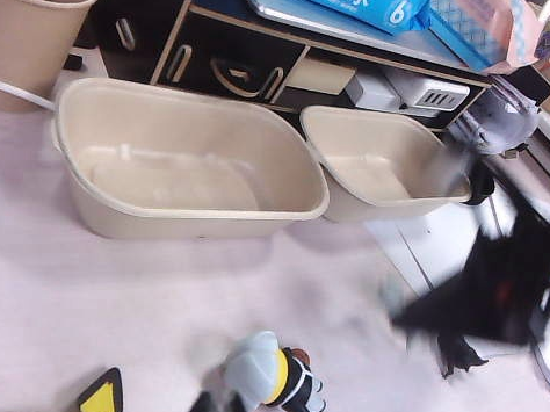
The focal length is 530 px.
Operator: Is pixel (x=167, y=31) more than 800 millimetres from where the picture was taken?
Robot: No.
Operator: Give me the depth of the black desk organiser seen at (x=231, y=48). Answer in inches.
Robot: 14.4 inches.
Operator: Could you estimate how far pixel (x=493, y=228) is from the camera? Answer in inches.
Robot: 22.9 inches.
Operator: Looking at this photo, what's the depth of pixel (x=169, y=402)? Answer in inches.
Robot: 10.9 inches.
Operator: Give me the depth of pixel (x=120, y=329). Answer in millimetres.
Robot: 289 millimetres.
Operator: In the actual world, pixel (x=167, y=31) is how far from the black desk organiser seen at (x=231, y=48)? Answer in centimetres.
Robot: 4.5 centimetres.
